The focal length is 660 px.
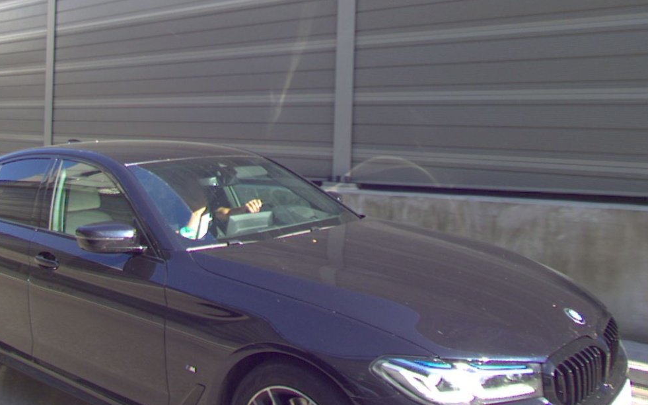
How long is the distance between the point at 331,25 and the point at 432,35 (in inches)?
41.1

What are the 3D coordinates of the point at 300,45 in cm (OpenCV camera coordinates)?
(-23, -146, 626)

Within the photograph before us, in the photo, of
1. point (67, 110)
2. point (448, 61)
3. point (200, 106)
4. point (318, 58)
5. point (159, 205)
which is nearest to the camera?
point (159, 205)

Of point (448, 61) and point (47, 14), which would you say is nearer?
point (448, 61)

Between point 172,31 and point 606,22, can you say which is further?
point 172,31

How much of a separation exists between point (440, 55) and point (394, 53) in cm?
42

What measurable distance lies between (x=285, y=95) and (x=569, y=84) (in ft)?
8.56

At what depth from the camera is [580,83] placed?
16.2 feet

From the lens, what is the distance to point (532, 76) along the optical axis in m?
5.11

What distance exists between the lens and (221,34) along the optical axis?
6856 mm

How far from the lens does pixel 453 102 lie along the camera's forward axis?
18.0 feet

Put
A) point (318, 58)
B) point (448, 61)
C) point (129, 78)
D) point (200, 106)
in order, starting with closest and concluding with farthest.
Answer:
point (448, 61) < point (318, 58) < point (200, 106) < point (129, 78)

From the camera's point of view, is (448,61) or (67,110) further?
(67,110)

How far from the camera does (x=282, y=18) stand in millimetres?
6393

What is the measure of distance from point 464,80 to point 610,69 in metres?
1.05

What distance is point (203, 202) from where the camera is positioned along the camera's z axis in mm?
4653

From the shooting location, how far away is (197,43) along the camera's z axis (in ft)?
23.2

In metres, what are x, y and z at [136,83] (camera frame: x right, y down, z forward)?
(-2.28, -1.40, 7.72)

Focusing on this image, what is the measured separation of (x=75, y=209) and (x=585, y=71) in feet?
13.7

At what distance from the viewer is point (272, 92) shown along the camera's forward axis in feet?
21.4

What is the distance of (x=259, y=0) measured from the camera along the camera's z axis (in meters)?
6.53

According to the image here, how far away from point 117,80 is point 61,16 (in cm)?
159

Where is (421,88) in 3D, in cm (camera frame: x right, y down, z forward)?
(80, -93, 561)
